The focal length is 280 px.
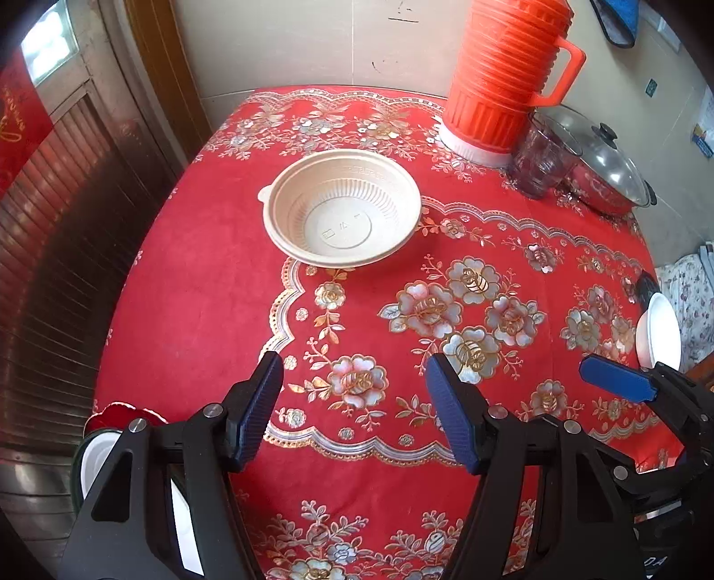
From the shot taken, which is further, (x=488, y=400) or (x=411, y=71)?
(x=411, y=71)

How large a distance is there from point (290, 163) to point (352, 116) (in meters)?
0.149

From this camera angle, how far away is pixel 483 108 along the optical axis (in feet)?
0.862

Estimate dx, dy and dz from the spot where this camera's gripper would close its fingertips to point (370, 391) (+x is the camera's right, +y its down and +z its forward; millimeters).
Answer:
(14, 47, 89)

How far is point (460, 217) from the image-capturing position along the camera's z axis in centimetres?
29.6

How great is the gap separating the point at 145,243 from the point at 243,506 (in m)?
0.325

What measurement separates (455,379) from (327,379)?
5.78 inches

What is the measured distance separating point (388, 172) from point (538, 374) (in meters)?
0.259

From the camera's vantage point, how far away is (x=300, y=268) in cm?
26.5

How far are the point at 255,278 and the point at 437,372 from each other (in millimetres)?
210

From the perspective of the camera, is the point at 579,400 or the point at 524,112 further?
the point at 524,112

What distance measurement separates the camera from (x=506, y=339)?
23.7cm

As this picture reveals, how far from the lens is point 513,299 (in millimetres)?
254

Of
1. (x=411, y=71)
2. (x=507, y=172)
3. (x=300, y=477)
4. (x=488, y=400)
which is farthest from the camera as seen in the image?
(x=411, y=71)

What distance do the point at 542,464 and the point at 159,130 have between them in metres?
0.745

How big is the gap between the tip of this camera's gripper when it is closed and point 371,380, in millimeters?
101

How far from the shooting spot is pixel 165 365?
223 mm

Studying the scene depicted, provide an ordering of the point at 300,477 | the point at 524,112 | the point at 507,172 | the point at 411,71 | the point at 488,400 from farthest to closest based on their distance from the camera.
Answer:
the point at 411,71 > the point at 507,172 > the point at 524,112 > the point at 488,400 > the point at 300,477

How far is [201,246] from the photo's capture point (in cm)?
27.8

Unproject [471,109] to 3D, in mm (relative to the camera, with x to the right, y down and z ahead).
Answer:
(153, -236, 274)

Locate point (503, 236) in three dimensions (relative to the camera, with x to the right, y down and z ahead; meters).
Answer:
(0.177, -0.066, 0.287)

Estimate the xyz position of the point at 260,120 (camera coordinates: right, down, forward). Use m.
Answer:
(-0.158, -0.293, 0.383)

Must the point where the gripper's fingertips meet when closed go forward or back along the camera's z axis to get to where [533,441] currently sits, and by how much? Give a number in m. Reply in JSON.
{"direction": "back", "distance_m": 0.066}

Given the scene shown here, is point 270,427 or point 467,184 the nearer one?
point 270,427

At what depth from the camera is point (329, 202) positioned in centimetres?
29.8

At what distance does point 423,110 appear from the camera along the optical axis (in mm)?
399

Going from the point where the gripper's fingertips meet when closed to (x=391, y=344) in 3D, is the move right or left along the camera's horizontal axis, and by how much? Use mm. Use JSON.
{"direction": "right", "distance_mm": 33}
